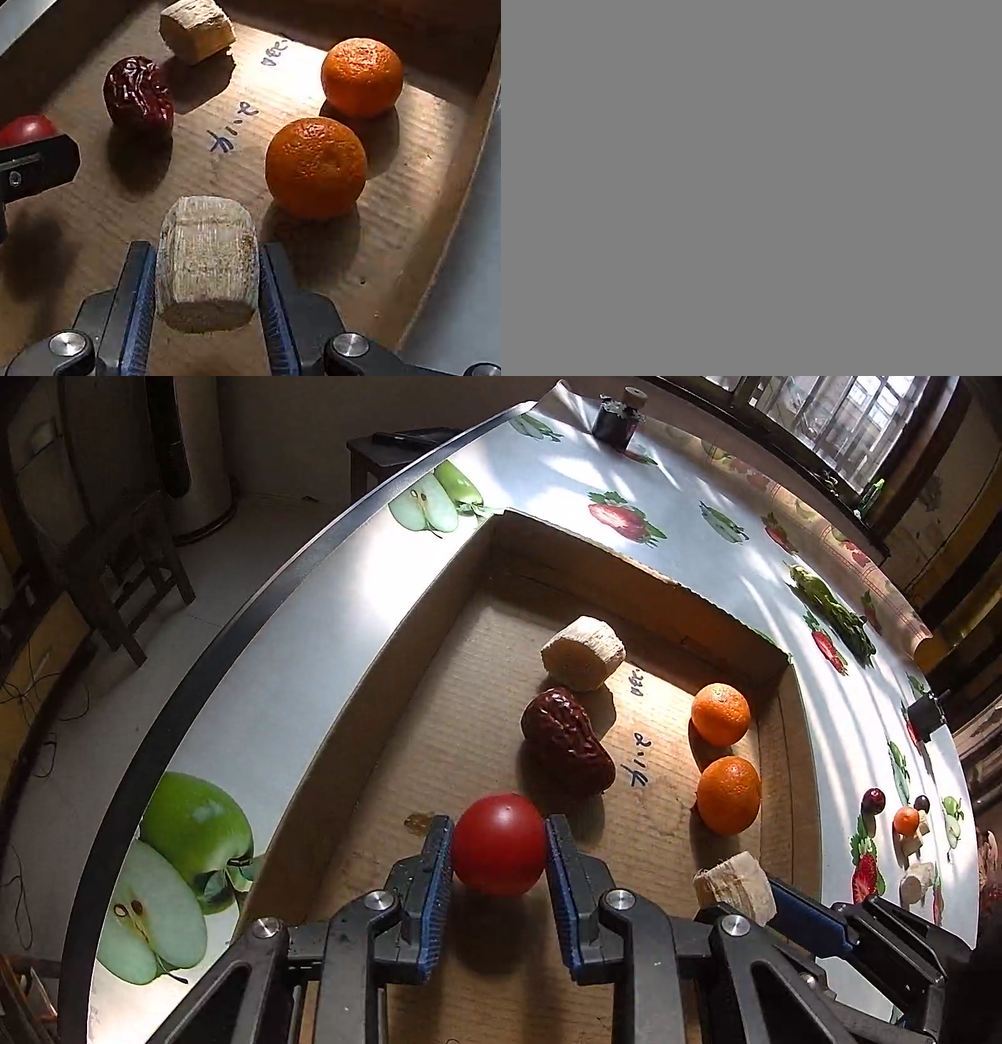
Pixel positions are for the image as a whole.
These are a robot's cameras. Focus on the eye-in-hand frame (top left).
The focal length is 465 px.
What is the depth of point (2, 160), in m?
0.142
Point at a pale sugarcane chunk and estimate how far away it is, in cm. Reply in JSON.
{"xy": [206, 274], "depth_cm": 10.9}
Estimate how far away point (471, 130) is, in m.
0.154
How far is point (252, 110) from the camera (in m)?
0.198
